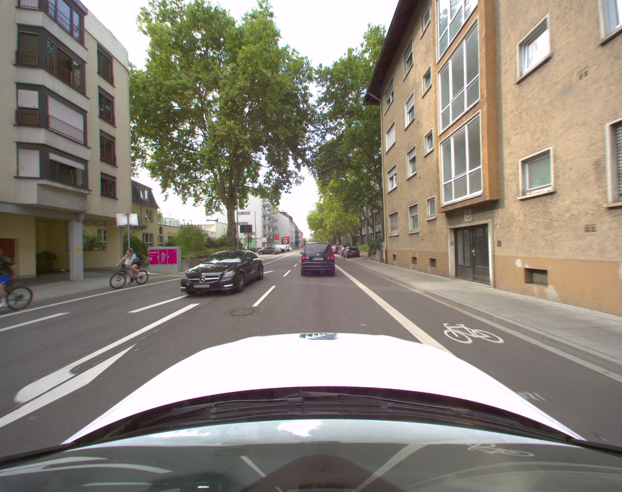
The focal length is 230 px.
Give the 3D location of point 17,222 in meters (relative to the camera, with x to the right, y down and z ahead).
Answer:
(-15.59, -1.14, 12.19)

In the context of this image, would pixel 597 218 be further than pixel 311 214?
No

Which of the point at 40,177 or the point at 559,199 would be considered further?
the point at 40,177

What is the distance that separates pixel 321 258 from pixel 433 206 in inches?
220

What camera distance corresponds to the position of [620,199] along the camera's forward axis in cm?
403

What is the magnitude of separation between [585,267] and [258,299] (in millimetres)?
7281

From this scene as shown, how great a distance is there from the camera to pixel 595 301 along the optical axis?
4.47 meters

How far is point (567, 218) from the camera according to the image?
493cm

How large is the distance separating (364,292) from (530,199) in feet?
15.9

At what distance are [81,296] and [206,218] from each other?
28715 millimetres

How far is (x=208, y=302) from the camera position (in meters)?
6.48

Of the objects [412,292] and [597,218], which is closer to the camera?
[597,218]

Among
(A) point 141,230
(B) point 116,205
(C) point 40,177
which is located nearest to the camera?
(C) point 40,177

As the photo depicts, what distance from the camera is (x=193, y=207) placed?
3431 centimetres

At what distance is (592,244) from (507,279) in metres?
2.21

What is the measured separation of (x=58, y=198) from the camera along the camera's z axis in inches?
443

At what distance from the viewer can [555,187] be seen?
16.8 ft

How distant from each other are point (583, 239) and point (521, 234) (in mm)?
1409

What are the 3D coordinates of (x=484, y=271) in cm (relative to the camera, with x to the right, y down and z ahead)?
(550, 86, 756)

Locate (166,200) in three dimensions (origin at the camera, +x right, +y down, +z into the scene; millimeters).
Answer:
(-15031, -4421, 23464)

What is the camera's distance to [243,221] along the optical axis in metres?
64.6

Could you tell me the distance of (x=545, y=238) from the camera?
5401 millimetres

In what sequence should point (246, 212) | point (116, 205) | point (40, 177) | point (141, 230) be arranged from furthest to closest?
point (246, 212) → point (141, 230) → point (116, 205) → point (40, 177)
